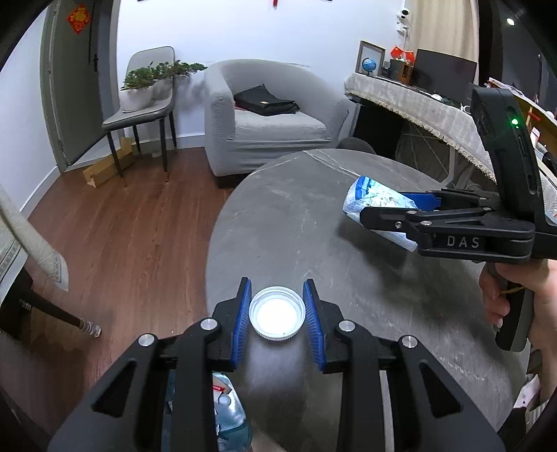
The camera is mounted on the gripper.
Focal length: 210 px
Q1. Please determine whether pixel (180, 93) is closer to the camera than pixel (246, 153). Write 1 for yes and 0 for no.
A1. 0

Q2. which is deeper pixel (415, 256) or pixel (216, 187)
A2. My answer is pixel (216, 187).

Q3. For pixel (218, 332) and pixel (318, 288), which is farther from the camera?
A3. The more distant is pixel (318, 288).

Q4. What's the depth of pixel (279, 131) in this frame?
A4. I'd estimate 92.9 cm.

